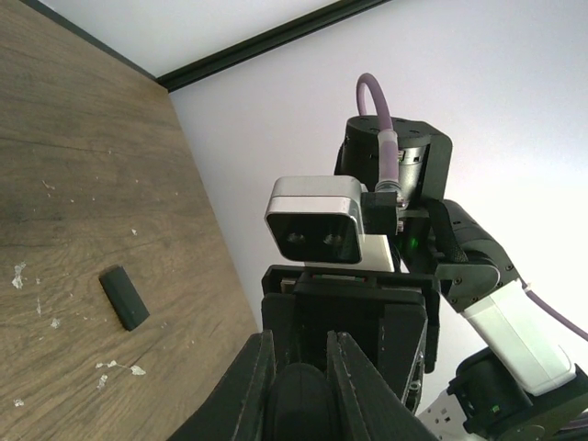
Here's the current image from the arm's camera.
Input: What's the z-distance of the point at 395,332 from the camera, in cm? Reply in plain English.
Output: The range from the camera to the point at 395,332 is 16.6 cm.
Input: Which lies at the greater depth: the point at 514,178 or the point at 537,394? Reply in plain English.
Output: Out of the point at 514,178 and the point at 537,394, the one further from the camera is the point at 514,178.
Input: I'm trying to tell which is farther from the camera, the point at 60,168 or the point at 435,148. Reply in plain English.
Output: Between the point at 60,168 and the point at 435,148, the one lying at greater depth is the point at 60,168.
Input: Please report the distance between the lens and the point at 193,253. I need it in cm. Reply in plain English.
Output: The z-distance from the camera to the point at 193,253 is 58.4 cm.
